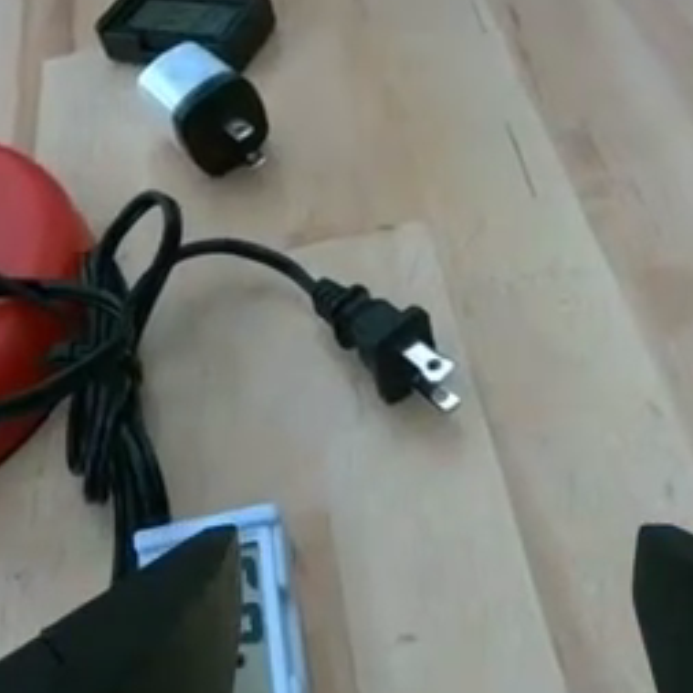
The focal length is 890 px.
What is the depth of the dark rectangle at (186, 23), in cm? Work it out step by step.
Physical span ≈ 6.9 cm
Opposite edges: (97, 19), (272, 28)
Span in the image = √((272 - 97)² + (28 - 19)²) = 175 px
Distance = focal length · physical span / span in the image = 890 · 6.9 / 175 = 35.1 cm
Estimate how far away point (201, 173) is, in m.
0.304
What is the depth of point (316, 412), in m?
0.238
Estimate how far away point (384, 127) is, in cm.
30.2
